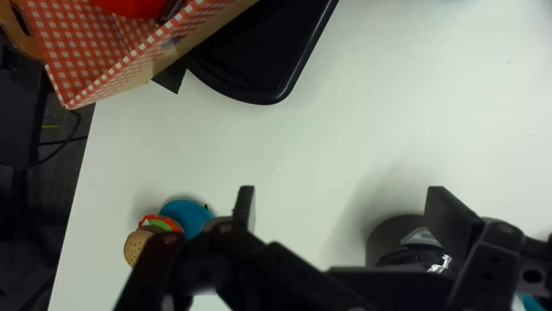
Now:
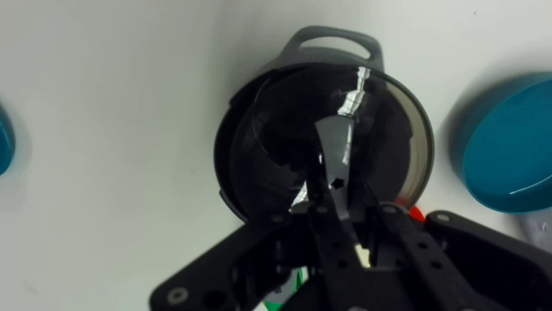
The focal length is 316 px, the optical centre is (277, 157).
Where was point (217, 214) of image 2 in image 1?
hidden
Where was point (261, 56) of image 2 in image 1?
[382, 208]
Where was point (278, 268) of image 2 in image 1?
on the gripper
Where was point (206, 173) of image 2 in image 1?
hidden
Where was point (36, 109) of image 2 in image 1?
hidden
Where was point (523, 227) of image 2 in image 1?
out of view
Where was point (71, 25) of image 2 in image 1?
[270, 182]
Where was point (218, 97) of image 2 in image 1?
[350, 228]
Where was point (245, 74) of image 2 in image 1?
[370, 217]
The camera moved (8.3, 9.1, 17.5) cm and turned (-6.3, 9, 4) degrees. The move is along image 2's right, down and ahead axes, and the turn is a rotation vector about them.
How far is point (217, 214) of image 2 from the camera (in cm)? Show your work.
Same point in image 1: hidden, so can't triangulate
Depth by eye ≈ 31.2 cm
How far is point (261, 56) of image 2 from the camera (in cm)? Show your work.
Same point in image 1: (382, 208)
Lens distortion: small
Corrected for the turn = (382, 208) rotated by (6.3, -9, -4) degrees = (330, 166)
Disparity in y = 166 - 56 = 110 px
Pixels from centre = 166 - 157 = 9 px
Depth = (focal length × move down - pixels from centre × move ahead) / disparity = (316 × 9.1 - 9 × 17.5) / 110 = (2875.6 - 157.5) / 110 = 2718.1 / 110 = 24.7 cm
